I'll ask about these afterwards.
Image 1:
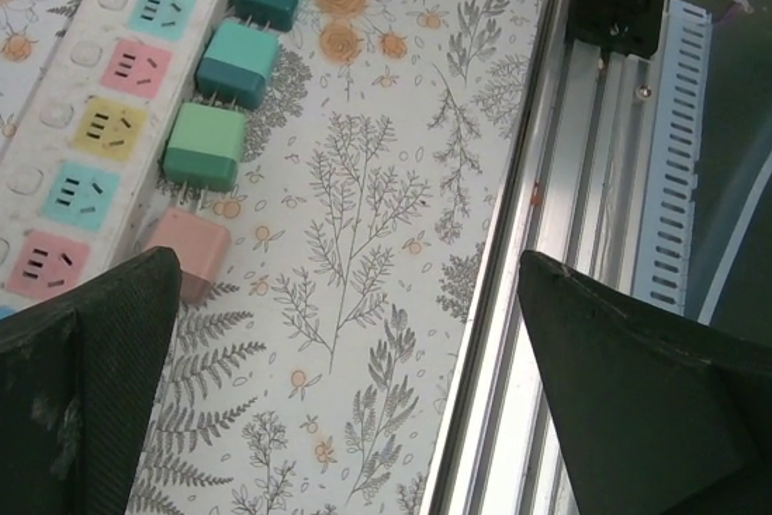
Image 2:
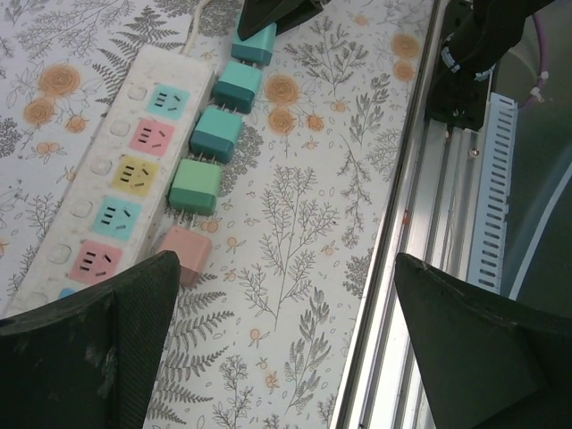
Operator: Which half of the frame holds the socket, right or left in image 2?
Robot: Left.
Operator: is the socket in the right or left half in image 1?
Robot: Left.
